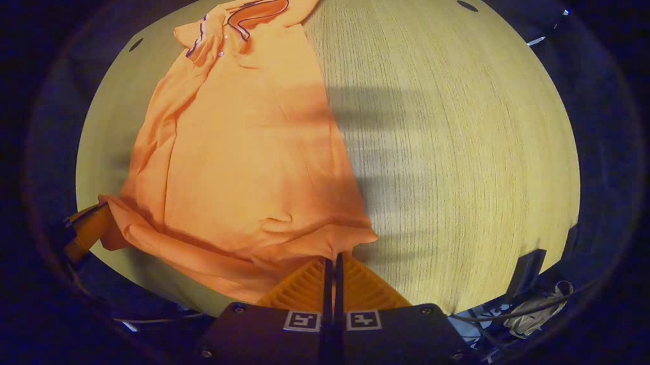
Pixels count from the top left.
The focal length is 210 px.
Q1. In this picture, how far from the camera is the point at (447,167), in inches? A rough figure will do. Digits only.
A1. 7

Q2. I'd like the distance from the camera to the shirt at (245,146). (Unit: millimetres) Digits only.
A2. 176

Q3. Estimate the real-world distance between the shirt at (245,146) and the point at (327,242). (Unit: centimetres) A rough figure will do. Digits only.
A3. 12

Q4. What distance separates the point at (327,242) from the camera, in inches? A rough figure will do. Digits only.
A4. 6

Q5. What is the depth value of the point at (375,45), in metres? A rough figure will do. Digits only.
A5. 0.18

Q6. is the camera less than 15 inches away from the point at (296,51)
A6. Yes

